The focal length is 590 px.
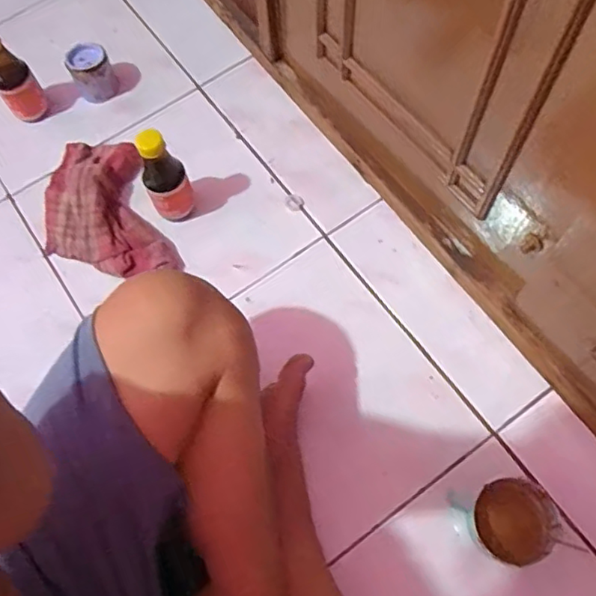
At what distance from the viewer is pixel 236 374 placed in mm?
498

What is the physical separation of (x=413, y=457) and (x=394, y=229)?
0.281 m

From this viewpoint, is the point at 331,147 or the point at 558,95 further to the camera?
the point at 331,147

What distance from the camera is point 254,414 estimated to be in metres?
0.518

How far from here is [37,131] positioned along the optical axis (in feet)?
3.020

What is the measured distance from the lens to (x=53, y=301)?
2.518 ft

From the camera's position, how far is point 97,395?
477mm

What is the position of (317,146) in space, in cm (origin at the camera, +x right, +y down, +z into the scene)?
(2.8, -21.2, 82.8)

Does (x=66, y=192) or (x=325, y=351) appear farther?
(x=66, y=192)

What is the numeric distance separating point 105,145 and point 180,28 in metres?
0.565

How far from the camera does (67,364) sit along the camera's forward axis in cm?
49.5

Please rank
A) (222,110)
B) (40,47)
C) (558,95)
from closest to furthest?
(558,95)
(222,110)
(40,47)

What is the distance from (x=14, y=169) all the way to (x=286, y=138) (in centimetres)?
46.7

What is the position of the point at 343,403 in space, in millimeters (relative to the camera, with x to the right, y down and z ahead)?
(51, 119, 672)

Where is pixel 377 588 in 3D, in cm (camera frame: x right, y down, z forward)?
(8.0, 29.3, 61.0)

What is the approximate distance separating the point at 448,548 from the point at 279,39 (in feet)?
2.257

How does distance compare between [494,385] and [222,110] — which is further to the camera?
[222,110]

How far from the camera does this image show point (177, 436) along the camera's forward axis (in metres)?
0.479

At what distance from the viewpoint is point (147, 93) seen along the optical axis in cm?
89.2

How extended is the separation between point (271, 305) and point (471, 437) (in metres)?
0.272

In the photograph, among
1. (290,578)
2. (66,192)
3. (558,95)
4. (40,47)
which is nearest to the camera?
(558,95)

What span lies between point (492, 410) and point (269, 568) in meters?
0.308

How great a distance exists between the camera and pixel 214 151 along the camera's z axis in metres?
0.849
